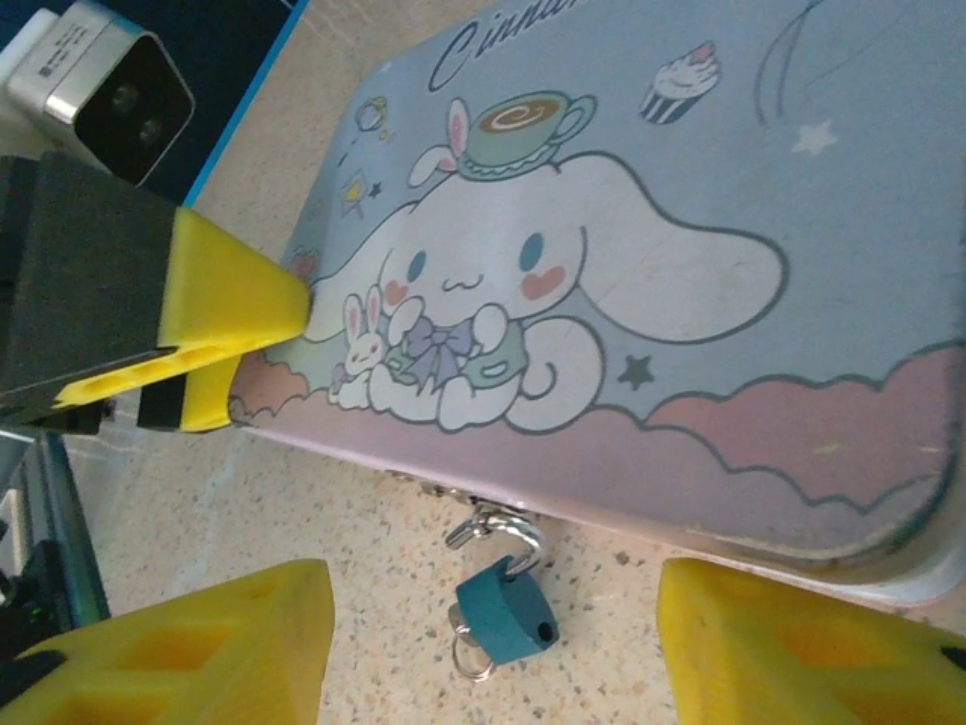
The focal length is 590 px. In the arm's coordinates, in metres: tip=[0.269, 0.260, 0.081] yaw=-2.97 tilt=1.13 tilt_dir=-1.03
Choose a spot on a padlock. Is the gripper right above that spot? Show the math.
Padlock: pixel (506, 609)
Spot straight below the gripper: (494, 588)
Error right in the image ≈ -0.034 m, ignoring height (the point only appears right of the landing spot because of the viewpoint)
Error up in the image ≈ 0.007 m, ignoring height (the point only appears below the landing spot because of the viewpoint)
Image right, in the arm's axes = (cos(yaw), sin(yaw)) = (cos(-2.97), sin(-2.97)) = (-0.985, -0.171)
Image up, in the arm's axes = (-sin(yaw), cos(yaw)) = (0.171, -0.985)
Move = error right × image right + error up × image up = -0.034 × (-0.985, -0.171) + 0.007 × (0.171, -0.985) = (0.035, -0.001) m
New position = tip + move = (0.269, 0.260) + (0.035, -0.001) = (0.304, 0.259) m
Length of the move = √(0.035² + (-0.001)²) = 0.035 m
Lined up (within 0.02 m)? 0.035 ≥ 0.02, so no
